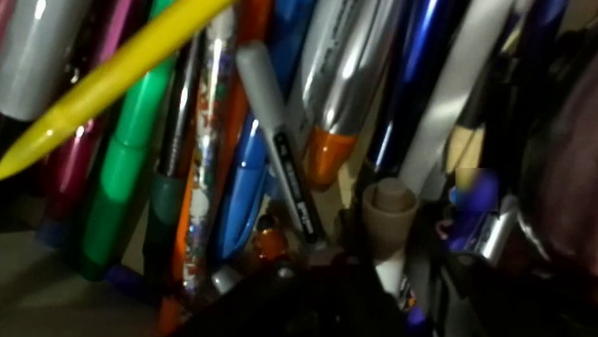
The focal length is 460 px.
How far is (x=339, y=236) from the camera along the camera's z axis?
16.3 cm

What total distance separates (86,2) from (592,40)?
4.92 inches

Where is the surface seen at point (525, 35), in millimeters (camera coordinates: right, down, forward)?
(68, -40, 140)

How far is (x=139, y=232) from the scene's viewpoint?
0.168m

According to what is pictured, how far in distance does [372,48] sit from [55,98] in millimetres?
83

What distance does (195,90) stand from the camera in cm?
13.0

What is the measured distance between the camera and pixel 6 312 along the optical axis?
0.439 ft

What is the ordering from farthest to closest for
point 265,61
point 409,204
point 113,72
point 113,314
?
point 113,314
point 409,204
point 265,61
point 113,72

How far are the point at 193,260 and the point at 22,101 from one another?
0.070 m

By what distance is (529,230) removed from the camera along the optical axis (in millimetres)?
136

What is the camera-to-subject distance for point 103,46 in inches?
4.44

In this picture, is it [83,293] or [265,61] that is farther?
[83,293]

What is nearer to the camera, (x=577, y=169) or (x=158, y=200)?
(x=577, y=169)

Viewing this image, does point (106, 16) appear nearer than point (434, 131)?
Yes

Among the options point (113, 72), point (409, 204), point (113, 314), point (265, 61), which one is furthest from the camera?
point (113, 314)

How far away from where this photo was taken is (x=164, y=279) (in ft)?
0.547

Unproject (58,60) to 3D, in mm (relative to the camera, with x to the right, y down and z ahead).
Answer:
(-56, -25, 108)

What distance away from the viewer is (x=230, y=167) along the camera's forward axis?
0.146 metres

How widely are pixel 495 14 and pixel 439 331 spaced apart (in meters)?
0.083

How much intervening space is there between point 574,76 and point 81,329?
0.165 meters

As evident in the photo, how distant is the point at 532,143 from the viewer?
130mm

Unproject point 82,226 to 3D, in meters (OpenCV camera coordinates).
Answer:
(-0.072, 0.019, 0.154)

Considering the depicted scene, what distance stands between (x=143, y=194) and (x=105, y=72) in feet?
0.221
